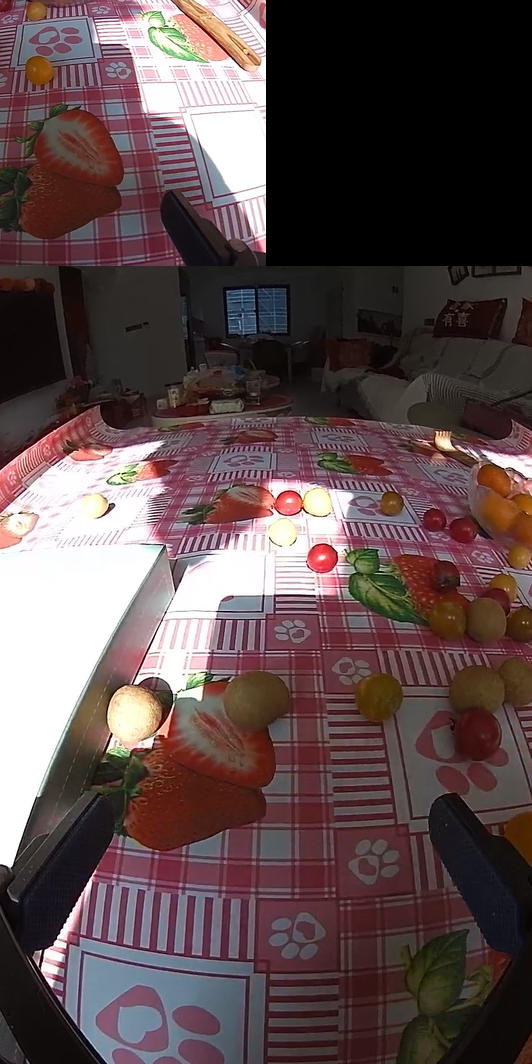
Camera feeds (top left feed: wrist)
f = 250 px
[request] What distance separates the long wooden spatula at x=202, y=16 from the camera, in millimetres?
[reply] 236
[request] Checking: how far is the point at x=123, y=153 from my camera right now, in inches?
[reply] 5.9
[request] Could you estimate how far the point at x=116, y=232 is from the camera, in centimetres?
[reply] 12.5
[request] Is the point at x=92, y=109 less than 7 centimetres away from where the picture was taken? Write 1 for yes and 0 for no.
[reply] 0
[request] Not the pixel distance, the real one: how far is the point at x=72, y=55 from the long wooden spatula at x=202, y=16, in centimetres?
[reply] 14.8
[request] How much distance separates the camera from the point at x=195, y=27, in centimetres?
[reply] 23.7
